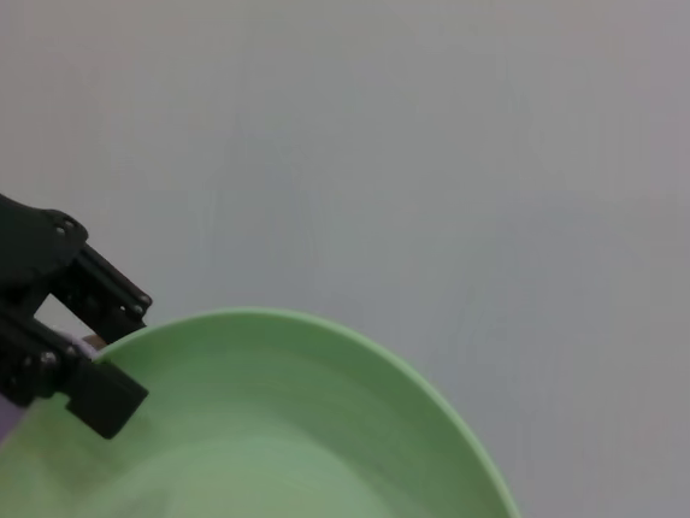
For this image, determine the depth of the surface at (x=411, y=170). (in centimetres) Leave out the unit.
52.1

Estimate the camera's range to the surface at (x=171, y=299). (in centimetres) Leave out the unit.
60.2

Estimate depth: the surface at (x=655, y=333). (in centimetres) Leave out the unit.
44.1

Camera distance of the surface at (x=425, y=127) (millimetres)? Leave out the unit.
520

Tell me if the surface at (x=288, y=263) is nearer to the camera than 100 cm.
yes

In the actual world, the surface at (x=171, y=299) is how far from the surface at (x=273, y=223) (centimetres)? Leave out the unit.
11.2

